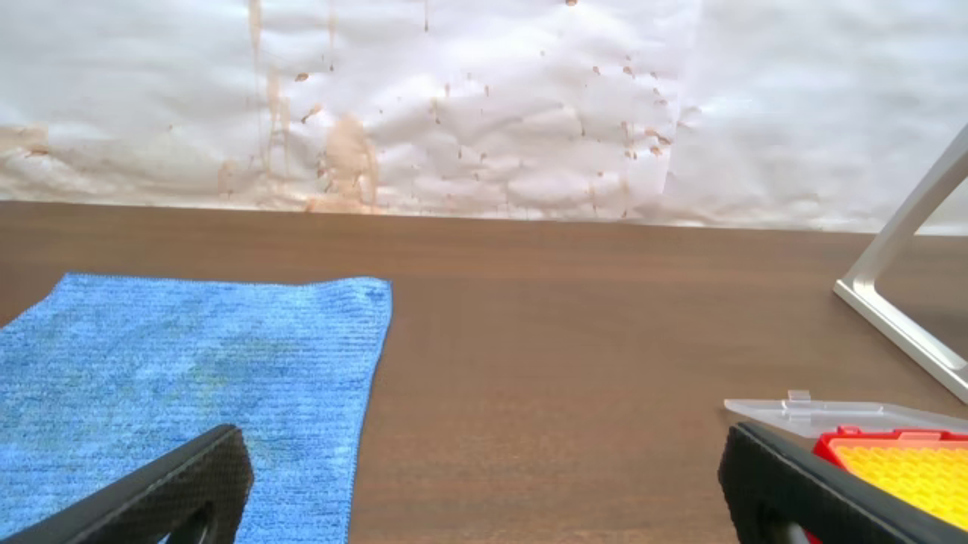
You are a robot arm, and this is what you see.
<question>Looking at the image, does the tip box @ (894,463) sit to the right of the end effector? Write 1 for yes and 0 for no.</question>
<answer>1</answer>
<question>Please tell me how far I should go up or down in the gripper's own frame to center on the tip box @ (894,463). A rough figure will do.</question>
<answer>5in down.</answer>
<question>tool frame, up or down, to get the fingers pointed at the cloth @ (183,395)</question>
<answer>Down.</answer>
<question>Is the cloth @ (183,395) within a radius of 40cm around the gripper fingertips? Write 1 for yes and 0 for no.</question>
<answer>1</answer>
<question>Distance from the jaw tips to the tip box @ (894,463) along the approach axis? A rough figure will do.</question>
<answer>~5in.</answer>
